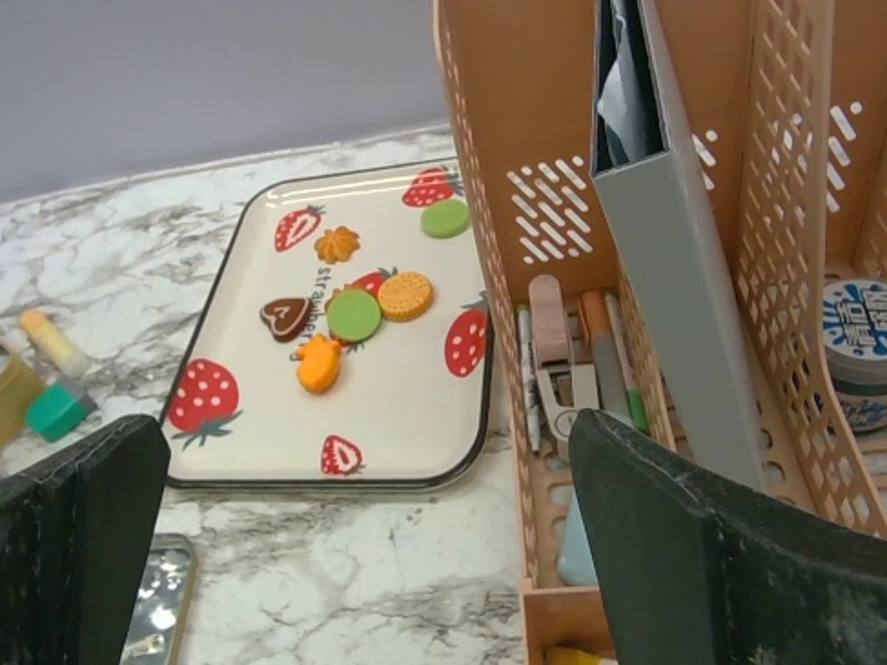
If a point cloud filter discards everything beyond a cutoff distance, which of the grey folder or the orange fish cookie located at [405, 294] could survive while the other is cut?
the grey folder
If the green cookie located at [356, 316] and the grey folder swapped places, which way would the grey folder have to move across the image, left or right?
left
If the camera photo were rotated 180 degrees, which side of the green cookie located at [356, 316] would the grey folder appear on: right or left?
left
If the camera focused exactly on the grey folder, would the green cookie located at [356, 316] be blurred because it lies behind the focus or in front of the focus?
behind the focus
